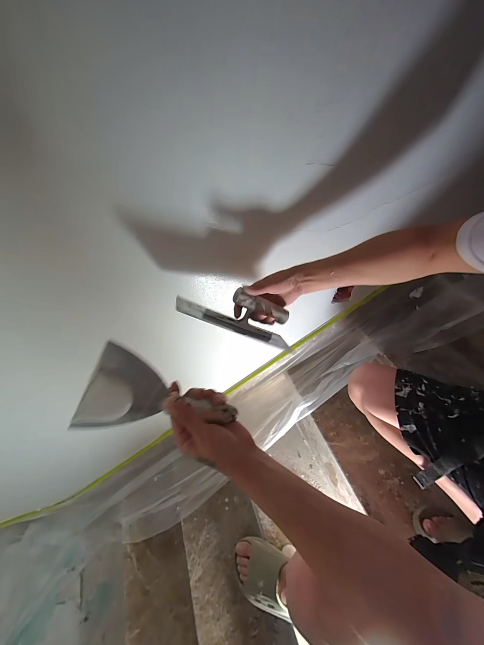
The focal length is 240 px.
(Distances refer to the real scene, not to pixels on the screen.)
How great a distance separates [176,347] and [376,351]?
0.719m

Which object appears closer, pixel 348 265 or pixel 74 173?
pixel 74 173

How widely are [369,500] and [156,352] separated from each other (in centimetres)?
80.3

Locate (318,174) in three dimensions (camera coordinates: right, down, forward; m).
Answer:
(0.146, -0.286, 0.461)

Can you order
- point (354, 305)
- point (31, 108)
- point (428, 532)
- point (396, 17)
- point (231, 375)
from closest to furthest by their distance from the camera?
1. point (31, 108)
2. point (396, 17)
3. point (428, 532)
4. point (354, 305)
5. point (231, 375)

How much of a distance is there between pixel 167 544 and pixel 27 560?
59.5 centimetres

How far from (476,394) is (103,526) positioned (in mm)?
1414

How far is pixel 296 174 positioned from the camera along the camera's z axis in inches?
17.43

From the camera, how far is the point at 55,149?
1.038ft

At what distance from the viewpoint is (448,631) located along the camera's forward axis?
20.3cm

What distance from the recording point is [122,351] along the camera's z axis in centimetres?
27.7

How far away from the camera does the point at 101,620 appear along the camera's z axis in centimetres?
91.6

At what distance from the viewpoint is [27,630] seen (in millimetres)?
896

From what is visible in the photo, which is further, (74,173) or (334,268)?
(334,268)

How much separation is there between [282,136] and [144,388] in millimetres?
425

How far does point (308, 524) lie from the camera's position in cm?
27.0

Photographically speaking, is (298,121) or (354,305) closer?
(298,121)

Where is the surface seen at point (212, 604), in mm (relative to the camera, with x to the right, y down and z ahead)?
(-87, 825, 731)

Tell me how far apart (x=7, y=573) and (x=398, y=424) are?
153.3 centimetres

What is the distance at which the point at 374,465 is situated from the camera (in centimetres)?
68.9

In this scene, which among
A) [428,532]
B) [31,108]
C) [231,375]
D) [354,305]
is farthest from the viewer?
[231,375]

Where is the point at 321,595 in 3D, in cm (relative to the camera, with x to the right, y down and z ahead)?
(8.2, 28.2, 25.9)

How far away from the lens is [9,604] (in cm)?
92.7
